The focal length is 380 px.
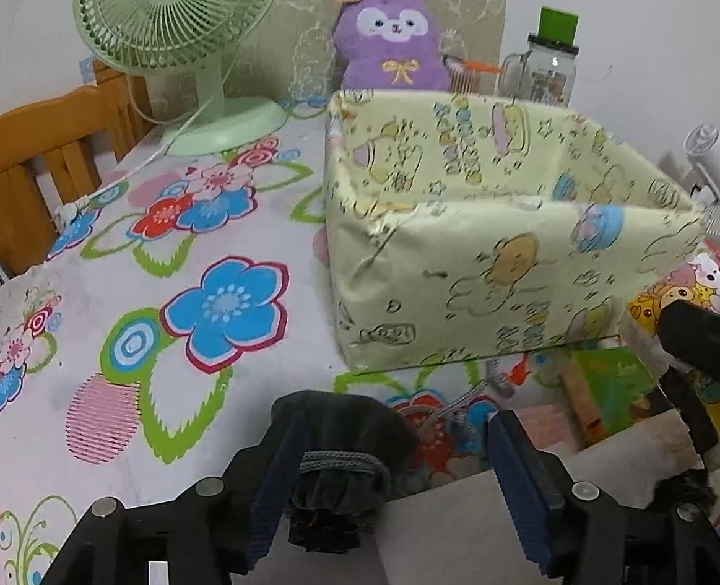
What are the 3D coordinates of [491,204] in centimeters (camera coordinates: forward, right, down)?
(12.2, 4.4, -3.0)

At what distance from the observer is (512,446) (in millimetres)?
89

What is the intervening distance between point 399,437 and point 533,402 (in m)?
0.082

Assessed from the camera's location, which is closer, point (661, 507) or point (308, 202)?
point (661, 507)

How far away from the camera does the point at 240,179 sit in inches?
13.54

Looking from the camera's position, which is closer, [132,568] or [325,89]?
[132,568]

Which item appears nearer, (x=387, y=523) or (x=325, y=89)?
(x=387, y=523)

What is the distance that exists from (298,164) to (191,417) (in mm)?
267

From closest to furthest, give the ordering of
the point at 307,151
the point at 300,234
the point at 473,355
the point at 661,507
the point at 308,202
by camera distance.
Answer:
the point at 661,507 → the point at 473,355 → the point at 300,234 → the point at 308,202 → the point at 307,151

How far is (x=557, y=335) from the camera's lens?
0.182 metres

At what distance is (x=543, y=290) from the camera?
0.488ft

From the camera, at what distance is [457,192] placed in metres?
0.276

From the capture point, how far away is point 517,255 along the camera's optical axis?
0.130 metres

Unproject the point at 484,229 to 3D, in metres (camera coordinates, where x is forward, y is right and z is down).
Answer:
(0.121, 0.041, -0.021)

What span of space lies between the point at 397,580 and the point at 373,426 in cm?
5.9

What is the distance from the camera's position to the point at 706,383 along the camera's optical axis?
0.266 ft

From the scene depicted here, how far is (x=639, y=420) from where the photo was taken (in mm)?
137

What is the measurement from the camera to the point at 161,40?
0.882 feet

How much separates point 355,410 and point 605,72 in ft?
2.360

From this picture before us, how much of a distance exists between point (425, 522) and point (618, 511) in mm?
75

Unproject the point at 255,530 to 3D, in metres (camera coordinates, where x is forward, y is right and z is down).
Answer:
(0.068, -0.024, 0.050)

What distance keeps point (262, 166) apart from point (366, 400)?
294 mm

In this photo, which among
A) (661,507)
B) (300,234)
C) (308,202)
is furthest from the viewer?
(308,202)
